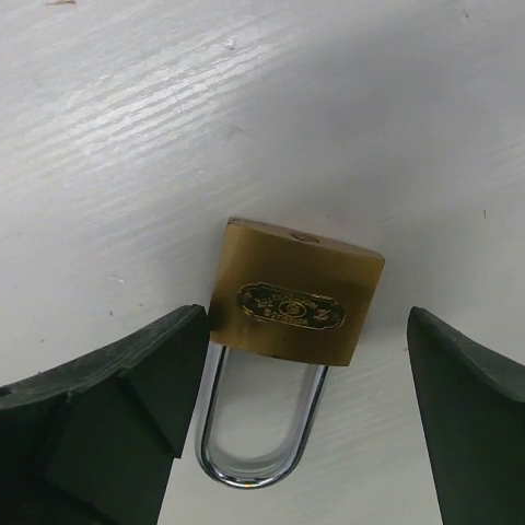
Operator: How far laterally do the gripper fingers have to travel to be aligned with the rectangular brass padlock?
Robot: Left by 0.3cm
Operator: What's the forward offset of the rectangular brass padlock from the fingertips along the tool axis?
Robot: 0.6cm
